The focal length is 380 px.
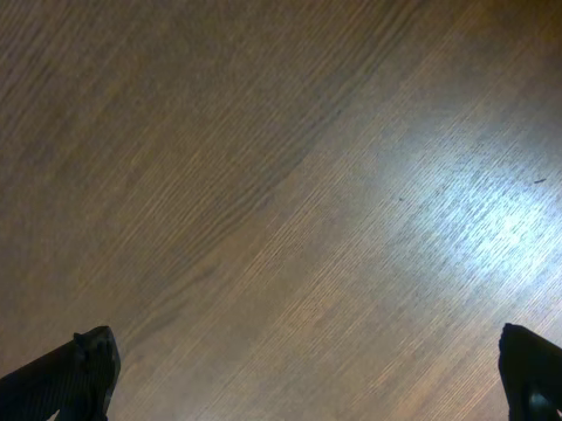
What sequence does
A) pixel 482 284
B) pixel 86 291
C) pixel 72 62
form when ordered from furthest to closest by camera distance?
1. pixel 482 284
2. pixel 86 291
3. pixel 72 62

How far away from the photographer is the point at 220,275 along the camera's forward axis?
307mm

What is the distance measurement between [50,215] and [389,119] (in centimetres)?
26.4

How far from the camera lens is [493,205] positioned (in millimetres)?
313

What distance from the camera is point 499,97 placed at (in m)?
0.293

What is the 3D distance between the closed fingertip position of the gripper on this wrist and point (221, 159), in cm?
21.1

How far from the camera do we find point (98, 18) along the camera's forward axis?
0.259m

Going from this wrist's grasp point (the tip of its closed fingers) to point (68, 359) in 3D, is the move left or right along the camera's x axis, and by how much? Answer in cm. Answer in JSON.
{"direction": "left", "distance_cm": 4.9}

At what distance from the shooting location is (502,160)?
1.001ft

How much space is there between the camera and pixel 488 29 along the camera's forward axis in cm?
28.0

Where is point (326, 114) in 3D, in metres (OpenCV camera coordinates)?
(0.034, -0.073, 0.285)

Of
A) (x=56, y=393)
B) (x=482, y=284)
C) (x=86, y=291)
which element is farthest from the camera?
(x=482, y=284)

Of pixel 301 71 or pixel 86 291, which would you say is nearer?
pixel 301 71

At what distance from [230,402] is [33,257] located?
7.82 inches

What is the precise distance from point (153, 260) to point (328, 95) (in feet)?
0.603

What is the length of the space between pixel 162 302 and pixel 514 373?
0.271 m

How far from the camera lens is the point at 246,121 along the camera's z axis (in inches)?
11.09

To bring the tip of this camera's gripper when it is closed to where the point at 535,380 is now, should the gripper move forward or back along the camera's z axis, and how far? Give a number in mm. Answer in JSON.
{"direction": "back", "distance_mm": 19}

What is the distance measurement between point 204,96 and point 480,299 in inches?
11.50

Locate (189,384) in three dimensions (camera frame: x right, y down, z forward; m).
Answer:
(-0.078, 0.148, 0.327)

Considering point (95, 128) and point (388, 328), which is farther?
point (388, 328)

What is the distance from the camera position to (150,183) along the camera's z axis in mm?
286

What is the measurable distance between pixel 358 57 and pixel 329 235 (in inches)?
5.43

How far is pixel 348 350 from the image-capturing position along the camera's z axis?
1.093 feet

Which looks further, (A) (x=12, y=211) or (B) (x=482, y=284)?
(B) (x=482, y=284)

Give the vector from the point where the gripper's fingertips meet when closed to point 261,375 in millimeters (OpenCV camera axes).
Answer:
(-21, 110, 237)

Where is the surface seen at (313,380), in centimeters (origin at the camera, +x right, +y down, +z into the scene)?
(2.9, 15.2, 33.7)
